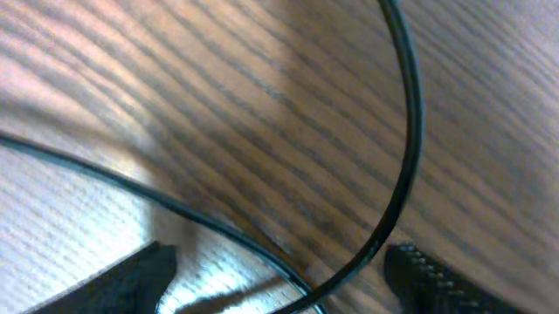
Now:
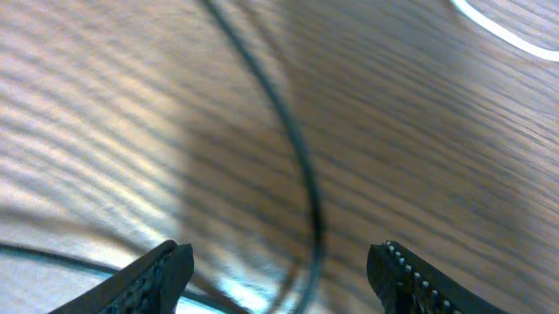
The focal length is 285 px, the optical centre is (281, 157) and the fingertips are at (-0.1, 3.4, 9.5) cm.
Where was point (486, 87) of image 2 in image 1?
out of view
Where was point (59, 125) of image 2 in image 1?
[99, 18]
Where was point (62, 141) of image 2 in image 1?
[100, 38]
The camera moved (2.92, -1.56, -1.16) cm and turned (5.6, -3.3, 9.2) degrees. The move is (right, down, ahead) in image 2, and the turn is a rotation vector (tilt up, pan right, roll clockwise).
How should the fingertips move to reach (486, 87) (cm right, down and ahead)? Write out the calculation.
In image 1: out of view, so can't triangulate
Depth by eye ≈ 12.8 cm
Right of the camera = (x − centre x) × depth / focal length = (486 − 281) × 12.8 / 285 = 9.2 cm
Down from the camera = (y − centre y) × depth / focal length = (87 − 157) × 12.8 / 285 = -3.1 cm
From the fingertips = (right, down, depth) − fingertips = (9.2, -3.1, 12.8) − (-0.1, 3.4, 9.5) = (9.3, -6.5, 3.3) cm
Between the fingers? no
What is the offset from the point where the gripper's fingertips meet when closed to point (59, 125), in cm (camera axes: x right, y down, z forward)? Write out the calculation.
In image 1: (99, 18)
Lens distortion: small
Without the rotation = (99, 18) rotated by (-5.6, 3.3, -9.2) degrees = (111, 82)
Shift in x = 111 − 59 = 52 px
Pixels from centre = 111 − 281 = -170 px
Depth = (focal length × move right − pixels from centre × move ahead) / shift = (285 × 2.92 − (-170) × (-1.16)) / 52 = (832.2 − 197.2) / 52 = 635 / 52 = 12.2 cm
Right of the camera = (x − centre x) × depth / focal length = (59 − 281) × 12.2 / 285 = -9.5 cm
Down from the camera = (y − centre y) × depth / focal length = (125 − 157) × 12.2 / 285 = -1.4 cm
From the fingertips = (right, down, depth) − fingertips = (-9.5, -1.4, 12.2) − (-0.1, 3.4, 9.5) = (-9.4, -4.8, 2.7) cm
Between the fingers? no
